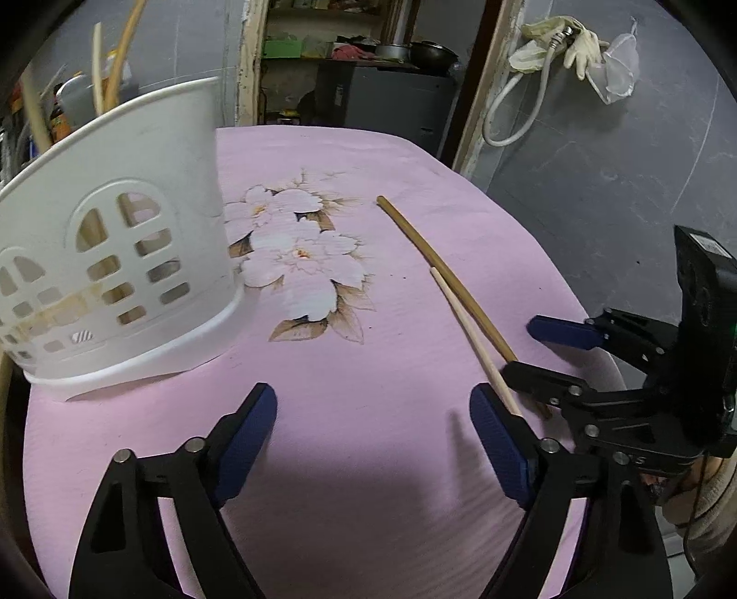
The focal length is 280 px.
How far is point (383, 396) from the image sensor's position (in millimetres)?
140

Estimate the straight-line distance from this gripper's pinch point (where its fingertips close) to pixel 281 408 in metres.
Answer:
0.04

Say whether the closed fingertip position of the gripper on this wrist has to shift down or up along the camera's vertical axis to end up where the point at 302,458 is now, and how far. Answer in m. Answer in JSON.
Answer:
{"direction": "down", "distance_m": 0.031}

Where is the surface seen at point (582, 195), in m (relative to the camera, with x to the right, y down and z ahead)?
(0.587, -0.321, 0.569)

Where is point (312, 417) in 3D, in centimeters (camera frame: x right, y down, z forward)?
(-2.7, 5.0, 12.6)

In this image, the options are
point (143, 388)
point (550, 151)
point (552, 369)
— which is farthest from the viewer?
point (550, 151)

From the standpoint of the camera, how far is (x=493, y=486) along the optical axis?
11.4 centimetres

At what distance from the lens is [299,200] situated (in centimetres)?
24.4

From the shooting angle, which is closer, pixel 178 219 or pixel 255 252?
pixel 178 219

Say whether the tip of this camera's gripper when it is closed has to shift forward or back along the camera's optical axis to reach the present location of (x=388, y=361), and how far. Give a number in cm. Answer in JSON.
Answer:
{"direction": "forward", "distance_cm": 2.4}

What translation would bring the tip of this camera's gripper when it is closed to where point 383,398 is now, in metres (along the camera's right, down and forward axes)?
(0.007, 0.010, 0.008)

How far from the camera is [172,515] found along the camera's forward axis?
77 mm

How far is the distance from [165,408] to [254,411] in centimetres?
6.5

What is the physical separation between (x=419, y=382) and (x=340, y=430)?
0.166 feet

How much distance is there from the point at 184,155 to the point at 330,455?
0.13 m

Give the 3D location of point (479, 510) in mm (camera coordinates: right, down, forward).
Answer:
(53, 97, 105)

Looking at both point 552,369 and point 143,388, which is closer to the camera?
point 143,388

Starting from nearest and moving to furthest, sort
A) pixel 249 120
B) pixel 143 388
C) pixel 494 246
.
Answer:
pixel 143 388
pixel 494 246
pixel 249 120

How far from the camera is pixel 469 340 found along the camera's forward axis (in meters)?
0.17

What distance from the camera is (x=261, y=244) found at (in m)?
0.20

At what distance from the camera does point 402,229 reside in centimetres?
23.9

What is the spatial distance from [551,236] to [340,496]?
88.8 cm

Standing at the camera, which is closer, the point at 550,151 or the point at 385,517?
the point at 385,517

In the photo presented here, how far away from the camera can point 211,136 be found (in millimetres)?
80

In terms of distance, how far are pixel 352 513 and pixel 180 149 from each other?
0.508 ft

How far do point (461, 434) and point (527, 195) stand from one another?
90.0cm

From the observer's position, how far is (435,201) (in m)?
0.28
